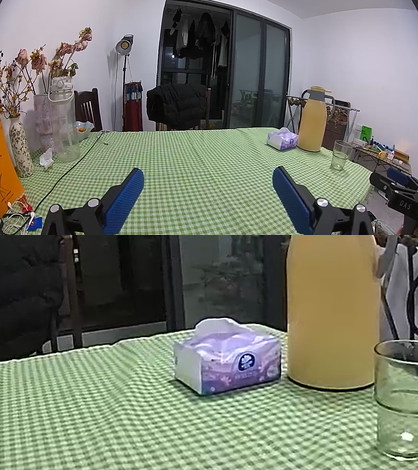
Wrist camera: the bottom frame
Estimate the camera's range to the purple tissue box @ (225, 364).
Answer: Looks like 62.5 cm.
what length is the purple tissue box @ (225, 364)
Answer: Maybe 15.4 cm.
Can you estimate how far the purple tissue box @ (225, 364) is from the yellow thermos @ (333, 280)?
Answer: Roughly 18.5 cm.
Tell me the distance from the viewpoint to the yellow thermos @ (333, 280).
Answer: Around 57.3 cm.
